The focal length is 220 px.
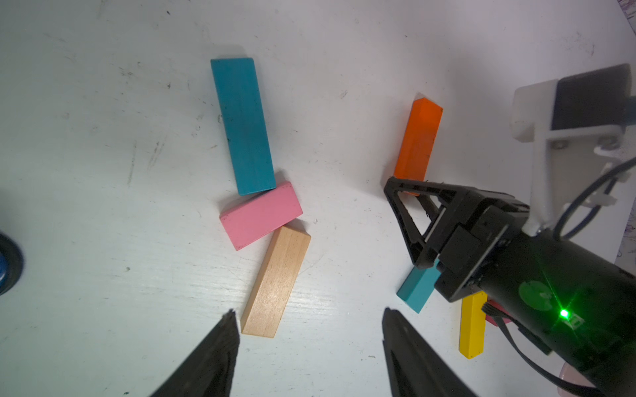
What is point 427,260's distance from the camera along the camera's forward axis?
6.79 inches

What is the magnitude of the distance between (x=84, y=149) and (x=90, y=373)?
0.485 feet

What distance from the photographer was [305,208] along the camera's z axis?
0.659 ft

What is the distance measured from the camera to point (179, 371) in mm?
64

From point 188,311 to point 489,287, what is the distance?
22.2 centimetres

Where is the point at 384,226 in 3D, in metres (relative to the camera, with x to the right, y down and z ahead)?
(0.074, 0.031, 0.236)

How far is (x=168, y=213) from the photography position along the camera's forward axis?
0.533 feet

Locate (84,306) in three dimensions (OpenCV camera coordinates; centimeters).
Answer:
(-15.7, 7.1, 15.1)

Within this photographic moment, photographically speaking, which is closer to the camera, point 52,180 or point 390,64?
point 52,180

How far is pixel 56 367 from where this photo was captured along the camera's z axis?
15.0cm

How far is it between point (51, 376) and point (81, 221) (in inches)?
4.01

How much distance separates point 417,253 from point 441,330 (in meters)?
0.18

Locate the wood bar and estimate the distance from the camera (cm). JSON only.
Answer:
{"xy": [276, 282], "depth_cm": 18.5}

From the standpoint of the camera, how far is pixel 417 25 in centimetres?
21.9

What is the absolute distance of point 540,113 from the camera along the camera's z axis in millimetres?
136

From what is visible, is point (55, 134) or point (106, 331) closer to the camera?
point (55, 134)

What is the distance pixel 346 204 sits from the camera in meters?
0.21

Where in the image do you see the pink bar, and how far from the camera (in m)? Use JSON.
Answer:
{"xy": [262, 214], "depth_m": 0.173}

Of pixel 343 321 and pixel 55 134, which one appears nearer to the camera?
pixel 55 134
